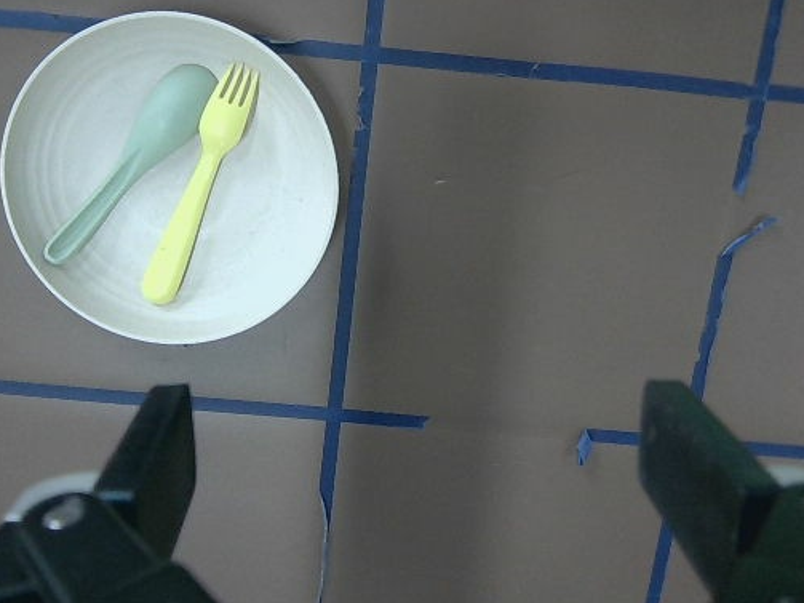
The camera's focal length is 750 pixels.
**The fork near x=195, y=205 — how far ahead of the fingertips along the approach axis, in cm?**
The fork near x=195, y=205: 29.4cm.

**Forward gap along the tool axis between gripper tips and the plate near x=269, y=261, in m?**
That'd be 0.300m.

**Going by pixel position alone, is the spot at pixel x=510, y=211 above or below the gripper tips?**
In the image, the spot at pixel x=510, y=211 is above the gripper tips.

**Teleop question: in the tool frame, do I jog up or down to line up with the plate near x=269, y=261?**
It's down.

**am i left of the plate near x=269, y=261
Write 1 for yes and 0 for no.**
0

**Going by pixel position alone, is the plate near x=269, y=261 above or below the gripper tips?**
In the picture, the plate near x=269, y=261 is above the gripper tips.

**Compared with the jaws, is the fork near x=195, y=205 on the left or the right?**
left

